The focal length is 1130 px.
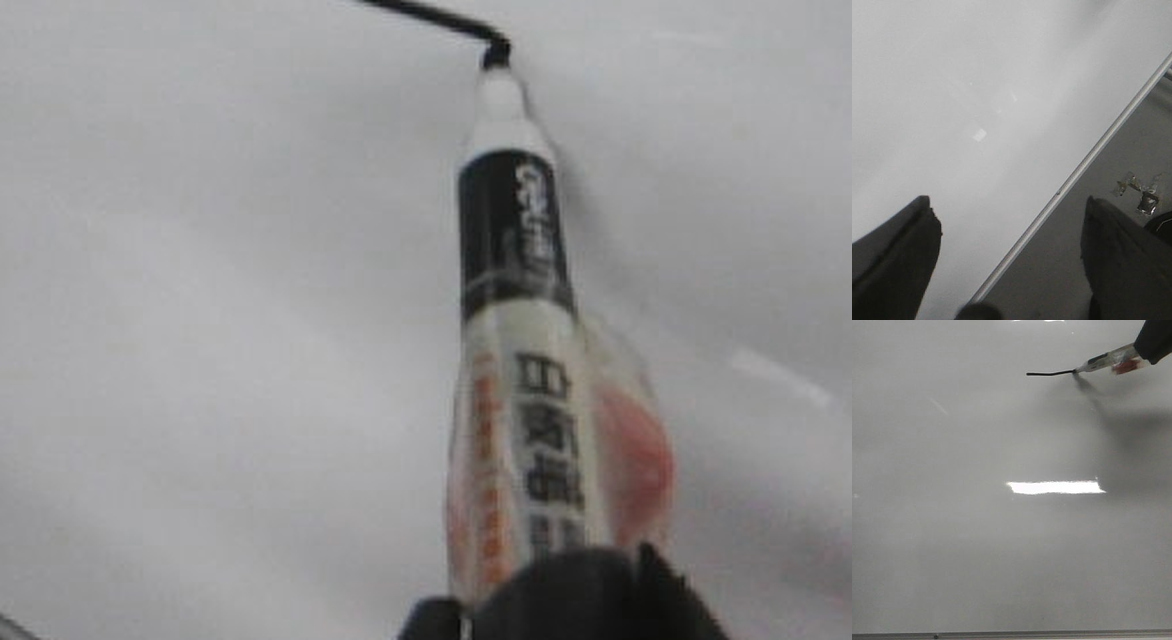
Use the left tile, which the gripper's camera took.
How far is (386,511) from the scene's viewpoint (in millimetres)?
269

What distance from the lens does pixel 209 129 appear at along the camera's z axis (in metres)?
0.233

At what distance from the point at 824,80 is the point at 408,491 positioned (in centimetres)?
14.0

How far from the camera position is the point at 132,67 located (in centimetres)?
23.5

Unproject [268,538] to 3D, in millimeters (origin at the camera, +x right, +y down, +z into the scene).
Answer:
(-41, 57, 302)

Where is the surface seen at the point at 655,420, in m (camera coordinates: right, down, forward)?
(0.036, 0.016, 0.174)

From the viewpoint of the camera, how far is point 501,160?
0.162 m

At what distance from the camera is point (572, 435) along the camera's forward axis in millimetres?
126

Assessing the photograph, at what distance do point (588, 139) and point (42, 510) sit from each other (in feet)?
0.811

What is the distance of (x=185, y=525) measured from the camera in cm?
32.2

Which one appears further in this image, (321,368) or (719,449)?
(321,368)

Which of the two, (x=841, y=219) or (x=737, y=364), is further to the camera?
(x=737, y=364)

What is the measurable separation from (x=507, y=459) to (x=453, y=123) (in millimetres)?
89

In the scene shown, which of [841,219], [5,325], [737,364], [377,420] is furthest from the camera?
[5,325]

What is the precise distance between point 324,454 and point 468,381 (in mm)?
138

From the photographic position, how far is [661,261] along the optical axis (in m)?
0.185

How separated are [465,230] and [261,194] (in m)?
0.089

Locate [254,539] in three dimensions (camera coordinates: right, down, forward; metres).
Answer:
(-0.045, 0.059, 0.307)

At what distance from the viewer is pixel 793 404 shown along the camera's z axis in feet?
0.604

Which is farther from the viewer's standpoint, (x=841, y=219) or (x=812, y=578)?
(x=812, y=578)

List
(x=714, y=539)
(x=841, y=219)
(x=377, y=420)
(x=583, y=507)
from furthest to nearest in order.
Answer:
(x=377, y=420), (x=714, y=539), (x=841, y=219), (x=583, y=507)

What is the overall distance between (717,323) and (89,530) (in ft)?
0.770

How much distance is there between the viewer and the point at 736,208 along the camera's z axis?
171 millimetres
